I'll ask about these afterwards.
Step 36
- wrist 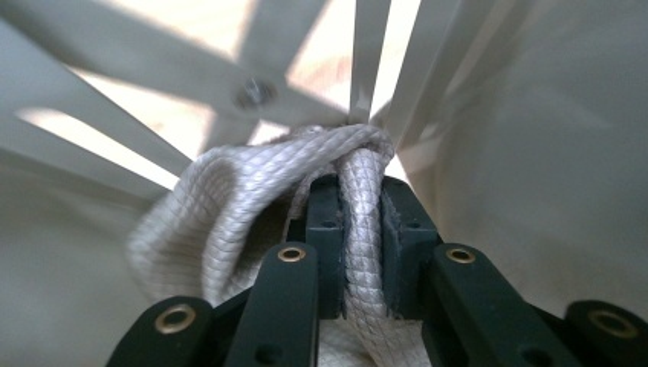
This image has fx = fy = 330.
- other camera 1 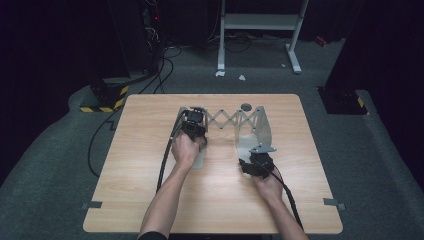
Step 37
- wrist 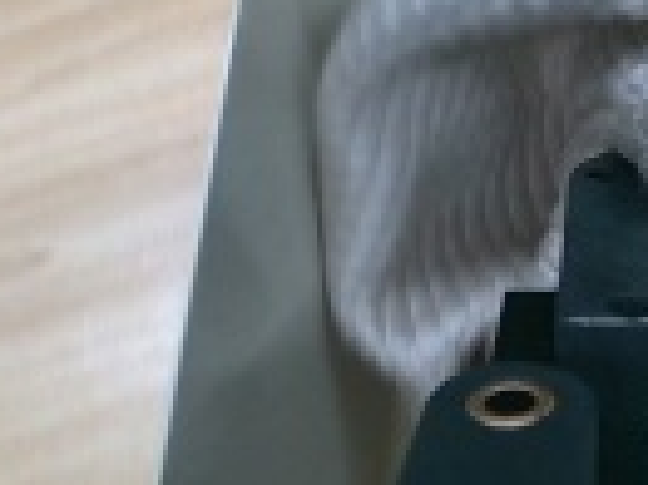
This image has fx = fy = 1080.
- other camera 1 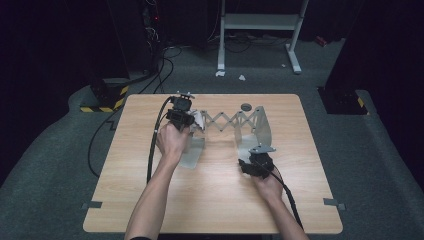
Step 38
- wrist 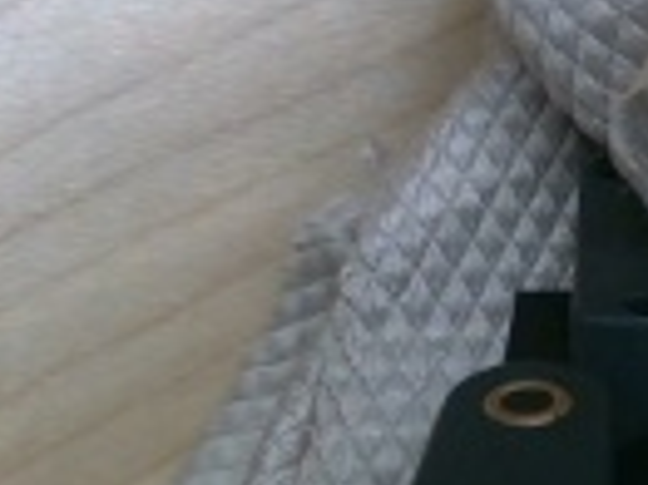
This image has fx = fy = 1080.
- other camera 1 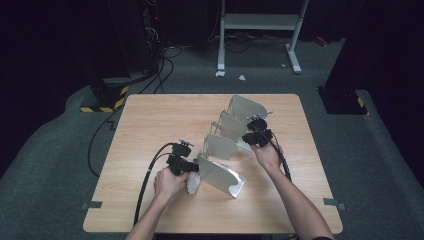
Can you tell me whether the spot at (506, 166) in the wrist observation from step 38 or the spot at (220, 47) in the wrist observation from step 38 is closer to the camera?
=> the spot at (506, 166) in the wrist observation from step 38
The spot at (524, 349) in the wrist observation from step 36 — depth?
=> approximately 5cm
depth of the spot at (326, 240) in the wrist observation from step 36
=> approximately 8cm
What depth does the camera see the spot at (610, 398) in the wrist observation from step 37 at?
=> approximately 8cm
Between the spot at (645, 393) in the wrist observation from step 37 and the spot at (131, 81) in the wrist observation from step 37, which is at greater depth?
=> the spot at (131, 81) in the wrist observation from step 37
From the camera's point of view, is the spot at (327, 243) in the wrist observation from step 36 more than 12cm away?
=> no
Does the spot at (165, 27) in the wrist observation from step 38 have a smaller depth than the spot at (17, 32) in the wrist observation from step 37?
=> yes
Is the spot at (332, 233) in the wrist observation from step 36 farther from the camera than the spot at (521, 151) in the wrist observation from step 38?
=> no
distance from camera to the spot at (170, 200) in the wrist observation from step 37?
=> approximately 30cm
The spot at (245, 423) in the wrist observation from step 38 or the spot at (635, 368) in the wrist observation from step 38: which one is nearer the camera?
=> the spot at (635, 368) in the wrist observation from step 38
